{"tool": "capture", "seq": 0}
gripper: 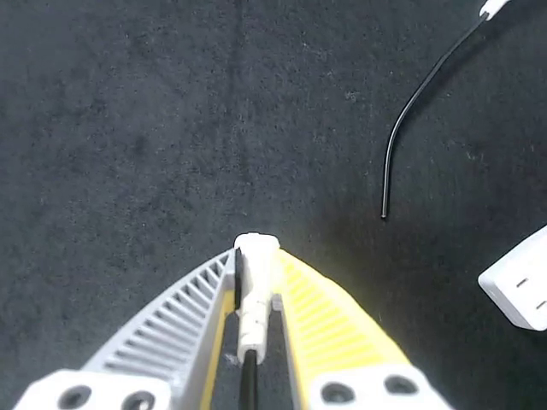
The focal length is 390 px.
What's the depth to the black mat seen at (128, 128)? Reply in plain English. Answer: As far as I can tell, the black mat seen at (128, 128) is 23.2 cm from the camera.
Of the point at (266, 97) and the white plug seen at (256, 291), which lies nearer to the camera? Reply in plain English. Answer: Comparing how far the point at (266, 97) and the white plug seen at (256, 291) are from the camera, the nearer is the white plug seen at (256, 291).
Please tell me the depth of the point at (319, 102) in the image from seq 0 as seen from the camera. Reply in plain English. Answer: The depth of the point at (319, 102) in the image from seq 0 is 22.3 cm.
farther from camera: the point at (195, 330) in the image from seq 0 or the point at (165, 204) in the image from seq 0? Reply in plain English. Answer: Given the point at (195, 330) in the image from seq 0 and the point at (165, 204) in the image from seq 0, the farther one from the lens is the point at (165, 204) in the image from seq 0.
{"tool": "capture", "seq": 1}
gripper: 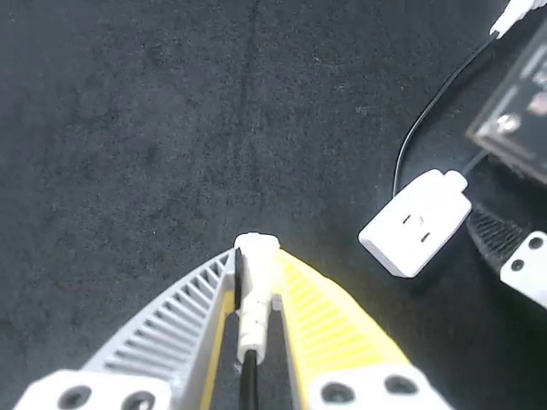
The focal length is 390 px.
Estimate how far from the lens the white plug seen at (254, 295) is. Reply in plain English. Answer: The white plug seen at (254, 295) appears at a camera distance of 12.6 cm.
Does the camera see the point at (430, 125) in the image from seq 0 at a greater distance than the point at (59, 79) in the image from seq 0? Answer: no
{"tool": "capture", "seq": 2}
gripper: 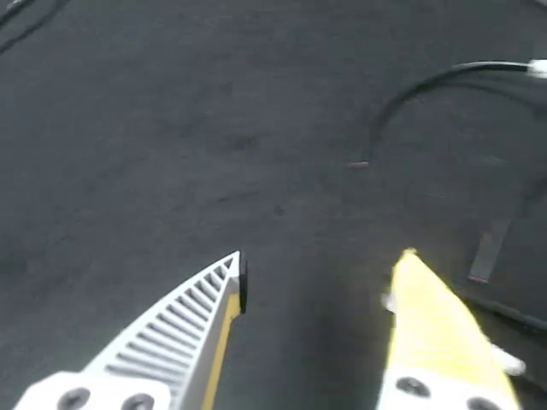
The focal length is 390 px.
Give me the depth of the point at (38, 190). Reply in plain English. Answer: In camera coordinates, the point at (38, 190) has a depth of 20.4 cm.
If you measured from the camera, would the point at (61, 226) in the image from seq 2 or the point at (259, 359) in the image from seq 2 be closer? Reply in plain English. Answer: In the comparison between the point at (61, 226) in the image from seq 2 and the point at (259, 359) in the image from seq 2, the closer to the camera is the point at (259, 359) in the image from seq 2.
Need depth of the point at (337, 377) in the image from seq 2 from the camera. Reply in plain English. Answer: The estimated depth of the point at (337, 377) in the image from seq 2 from the camera is 16.1 cm.
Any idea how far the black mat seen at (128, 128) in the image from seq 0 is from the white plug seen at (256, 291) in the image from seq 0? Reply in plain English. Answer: The black mat seen at (128, 128) in the image from seq 0 and the white plug seen at (256, 291) in the image from seq 0 are 15.0 cm apart.
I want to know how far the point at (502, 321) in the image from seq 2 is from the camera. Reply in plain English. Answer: Measured from the camera, the point at (502, 321) in the image from seq 2 is 16.9 cm away.
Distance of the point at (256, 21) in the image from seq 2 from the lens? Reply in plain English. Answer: Along the camera's viewing axis, the point at (256, 21) in the image from seq 2 is 25.6 cm out.
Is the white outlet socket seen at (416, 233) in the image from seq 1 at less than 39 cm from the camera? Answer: yes
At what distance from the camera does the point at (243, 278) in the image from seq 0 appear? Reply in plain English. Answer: From the lens, the point at (243, 278) in the image from seq 0 is about 13.0 cm away.
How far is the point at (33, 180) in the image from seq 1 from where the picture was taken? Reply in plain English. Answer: The point at (33, 180) in the image from seq 1 is at a depth of 23.5 cm.
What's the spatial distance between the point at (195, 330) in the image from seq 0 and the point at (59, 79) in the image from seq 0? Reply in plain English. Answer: The direct distance between the point at (195, 330) in the image from seq 0 and the point at (59, 79) in the image from seq 0 works out to 21.8 cm.
